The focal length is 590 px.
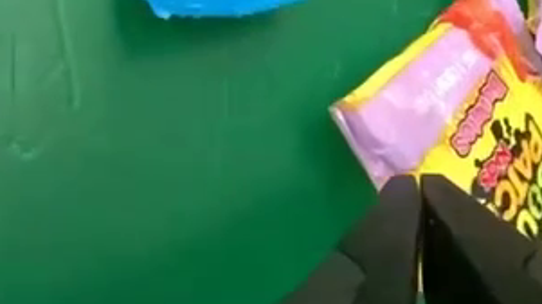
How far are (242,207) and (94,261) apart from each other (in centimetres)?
2.5

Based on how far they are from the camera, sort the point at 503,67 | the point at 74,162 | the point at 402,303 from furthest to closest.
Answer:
the point at 503,67, the point at 74,162, the point at 402,303

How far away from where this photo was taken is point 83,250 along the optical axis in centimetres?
9.4

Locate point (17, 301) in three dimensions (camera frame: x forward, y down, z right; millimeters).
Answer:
(89, 20, -34)

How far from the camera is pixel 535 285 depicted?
0.204 ft

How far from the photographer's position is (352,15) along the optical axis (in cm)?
12.5

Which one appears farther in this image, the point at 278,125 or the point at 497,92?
the point at 497,92

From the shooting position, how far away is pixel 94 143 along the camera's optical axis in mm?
96

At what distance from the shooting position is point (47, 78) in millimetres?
94

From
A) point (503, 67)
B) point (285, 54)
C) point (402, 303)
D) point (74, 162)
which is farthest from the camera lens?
point (503, 67)

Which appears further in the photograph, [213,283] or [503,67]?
[503,67]

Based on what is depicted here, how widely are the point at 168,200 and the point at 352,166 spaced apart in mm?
38

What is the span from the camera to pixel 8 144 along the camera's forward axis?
9.1 centimetres

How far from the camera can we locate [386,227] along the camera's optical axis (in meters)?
0.08

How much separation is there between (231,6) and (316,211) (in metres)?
0.04

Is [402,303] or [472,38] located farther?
[472,38]

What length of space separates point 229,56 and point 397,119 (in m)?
0.04

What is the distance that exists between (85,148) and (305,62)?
0.04 metres

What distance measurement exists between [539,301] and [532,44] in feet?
0.34

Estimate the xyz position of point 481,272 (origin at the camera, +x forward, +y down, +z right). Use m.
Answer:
(0.066, 0.014, 0.025)

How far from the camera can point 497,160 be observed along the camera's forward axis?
0.415 feet

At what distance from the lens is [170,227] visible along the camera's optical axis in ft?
0.33

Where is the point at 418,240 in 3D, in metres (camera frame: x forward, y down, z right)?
(0.079, 0.012, 0.020)
